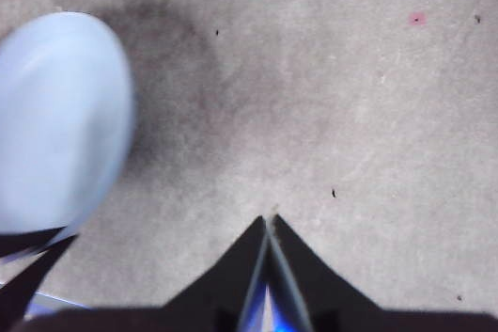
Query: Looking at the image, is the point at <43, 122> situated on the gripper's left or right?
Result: Left.
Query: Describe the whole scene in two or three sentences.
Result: A camera looks down on a pale, greyish surface dotted with a few small dark specks and a pink spot. A rounded, pale blue-white object sits at the left edge and casts a soft shadow. Dark, pointed gripper fingers reach in from the bottom of the view.
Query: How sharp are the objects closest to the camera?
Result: They look blurry and out of focus.
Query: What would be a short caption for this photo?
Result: Gripper above a speckled pale surface
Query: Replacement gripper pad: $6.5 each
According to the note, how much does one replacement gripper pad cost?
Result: One replacement gripper pad costs $6.5.
